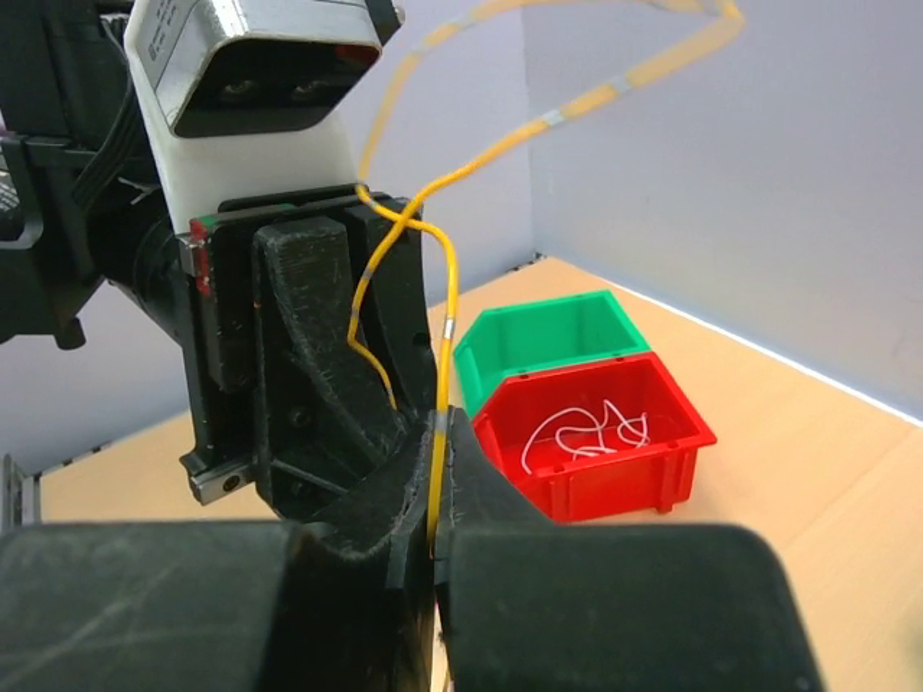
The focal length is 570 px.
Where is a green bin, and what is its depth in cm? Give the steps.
Location: (514, 339)
Opposite edges: (458, 370), (621, 310)
Span in the image = sqrt((621 - 458)^2 + (370 - 310)^2) = 174 px
Physical span ≈ 17.7 cm
Depth = focal length * physical span / span in the image = 570 * 17.7 / 174 = 58.0 cm
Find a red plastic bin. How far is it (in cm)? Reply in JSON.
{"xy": [571, 486], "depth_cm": 42.3}
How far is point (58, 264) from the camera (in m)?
0.20
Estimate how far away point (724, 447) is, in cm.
51.9
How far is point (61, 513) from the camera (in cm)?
53.8
